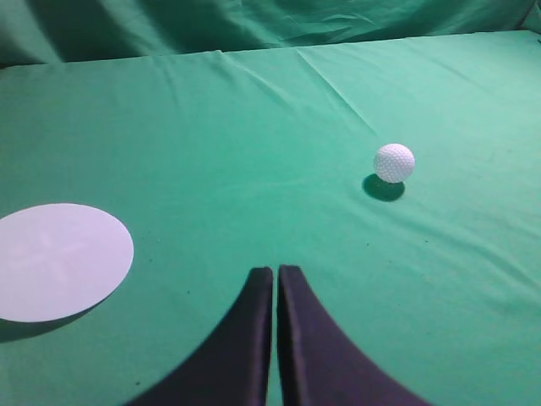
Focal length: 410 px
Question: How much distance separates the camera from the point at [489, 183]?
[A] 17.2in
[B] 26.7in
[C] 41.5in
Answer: A

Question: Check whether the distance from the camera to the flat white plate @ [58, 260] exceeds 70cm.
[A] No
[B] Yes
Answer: A

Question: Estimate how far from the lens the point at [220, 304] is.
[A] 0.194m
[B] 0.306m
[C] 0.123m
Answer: B

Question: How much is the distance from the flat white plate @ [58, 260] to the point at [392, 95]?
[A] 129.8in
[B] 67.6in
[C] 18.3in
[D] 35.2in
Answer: C

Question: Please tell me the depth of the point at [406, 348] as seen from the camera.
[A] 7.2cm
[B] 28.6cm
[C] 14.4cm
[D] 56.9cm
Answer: B

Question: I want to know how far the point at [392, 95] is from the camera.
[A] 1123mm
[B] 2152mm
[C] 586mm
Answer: C

